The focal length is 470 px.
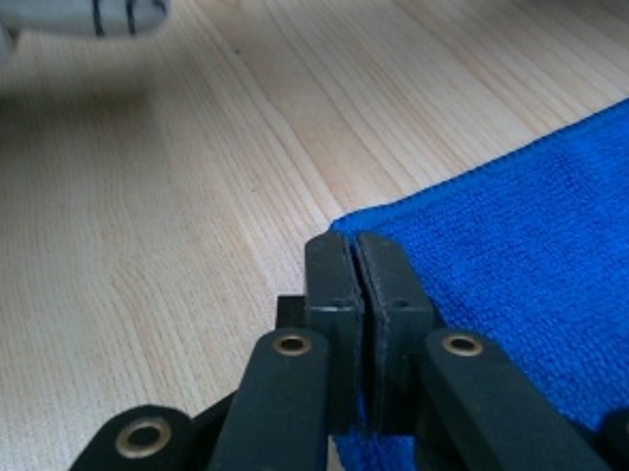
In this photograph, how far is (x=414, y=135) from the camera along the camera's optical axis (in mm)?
150

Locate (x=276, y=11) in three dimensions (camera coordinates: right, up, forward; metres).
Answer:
(-0.016, 0.090, 0.187)

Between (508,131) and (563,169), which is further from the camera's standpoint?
(508,131)

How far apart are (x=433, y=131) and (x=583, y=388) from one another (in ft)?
0.293

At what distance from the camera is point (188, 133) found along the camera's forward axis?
15.6 cm

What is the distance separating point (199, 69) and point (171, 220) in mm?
66

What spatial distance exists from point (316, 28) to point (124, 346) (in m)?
0.134

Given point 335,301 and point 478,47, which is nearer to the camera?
point 335,301

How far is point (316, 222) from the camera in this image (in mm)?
135

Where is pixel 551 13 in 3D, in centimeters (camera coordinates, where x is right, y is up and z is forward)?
(9.0, 8.4, 17.6)

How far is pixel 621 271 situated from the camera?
0.099 meters

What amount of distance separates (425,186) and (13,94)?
0.153 m

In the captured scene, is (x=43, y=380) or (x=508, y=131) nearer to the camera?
(x=43, y=380)

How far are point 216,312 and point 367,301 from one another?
2.12 inches

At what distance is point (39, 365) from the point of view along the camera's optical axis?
0.117m

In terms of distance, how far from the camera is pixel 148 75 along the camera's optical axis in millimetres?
171

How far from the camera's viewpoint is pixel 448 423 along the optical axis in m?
0.059

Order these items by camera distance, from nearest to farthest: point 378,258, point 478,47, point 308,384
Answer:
point 308,384, point 378,258, point 478,47

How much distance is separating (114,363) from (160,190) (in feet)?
0.177

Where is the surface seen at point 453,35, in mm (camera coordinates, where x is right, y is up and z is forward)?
(52, 75, 174)

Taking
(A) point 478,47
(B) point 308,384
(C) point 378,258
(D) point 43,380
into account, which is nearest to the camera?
(B) point 308,384

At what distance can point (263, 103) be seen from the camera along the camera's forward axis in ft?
0.527

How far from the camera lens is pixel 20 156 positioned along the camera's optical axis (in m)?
0.154
